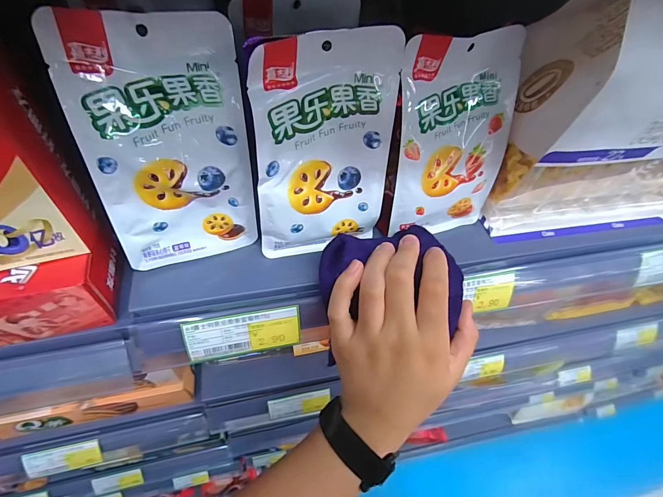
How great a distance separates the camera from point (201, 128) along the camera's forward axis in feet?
0.688

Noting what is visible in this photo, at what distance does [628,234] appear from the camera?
334 mm

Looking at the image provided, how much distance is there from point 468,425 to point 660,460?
0.880 m

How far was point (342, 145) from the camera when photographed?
0.767 ft

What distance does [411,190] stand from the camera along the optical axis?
0.262 m

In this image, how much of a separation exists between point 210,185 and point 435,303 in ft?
0.558

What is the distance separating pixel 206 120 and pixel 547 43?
25.4 centimetres

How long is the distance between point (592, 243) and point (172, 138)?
0.370m

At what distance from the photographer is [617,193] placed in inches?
13.63

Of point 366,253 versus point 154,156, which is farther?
point 366,253

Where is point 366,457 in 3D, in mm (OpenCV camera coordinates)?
(26, 155, 255)

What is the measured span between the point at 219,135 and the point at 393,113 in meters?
0.113

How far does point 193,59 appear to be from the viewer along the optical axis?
0.189 m

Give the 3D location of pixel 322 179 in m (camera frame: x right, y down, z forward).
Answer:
(-0.007, -0.049, 0.242)

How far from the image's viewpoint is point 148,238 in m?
0.241

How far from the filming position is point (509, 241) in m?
0.318

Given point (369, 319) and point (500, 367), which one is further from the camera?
point (500, 367)

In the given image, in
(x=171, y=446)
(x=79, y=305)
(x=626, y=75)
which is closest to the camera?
(x=626, y=75)

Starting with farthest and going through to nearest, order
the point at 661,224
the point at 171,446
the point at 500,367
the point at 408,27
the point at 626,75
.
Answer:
the point at 171,446, the point at 500,367, the point at 408,27, the point at 661,224, the point at 626,75

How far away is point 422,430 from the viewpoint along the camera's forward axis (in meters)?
1.163

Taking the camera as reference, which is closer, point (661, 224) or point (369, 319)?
point (369, 319)

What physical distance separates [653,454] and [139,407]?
1.929 m

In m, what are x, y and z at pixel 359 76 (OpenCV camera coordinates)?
(0.017, -0.105, 0.207)
